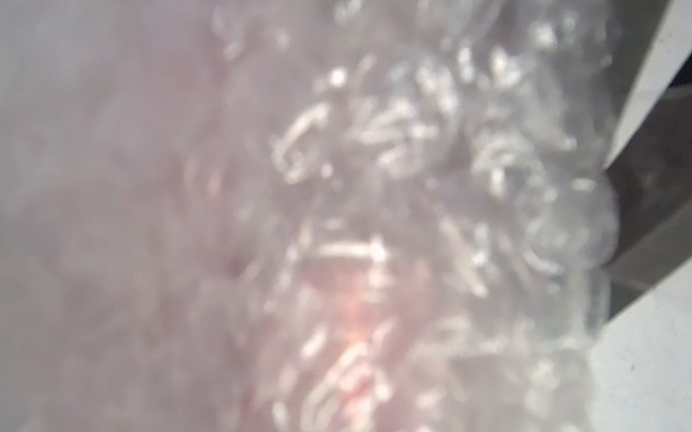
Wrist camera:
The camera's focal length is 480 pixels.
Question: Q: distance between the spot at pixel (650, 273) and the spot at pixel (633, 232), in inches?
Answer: 0.3 inches

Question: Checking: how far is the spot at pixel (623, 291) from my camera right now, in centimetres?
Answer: 9.0 centimetres

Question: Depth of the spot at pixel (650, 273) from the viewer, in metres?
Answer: 0.087 metres

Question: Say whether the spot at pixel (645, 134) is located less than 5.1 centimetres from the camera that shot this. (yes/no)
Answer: no

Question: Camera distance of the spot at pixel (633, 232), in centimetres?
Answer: 8.6 centimetres

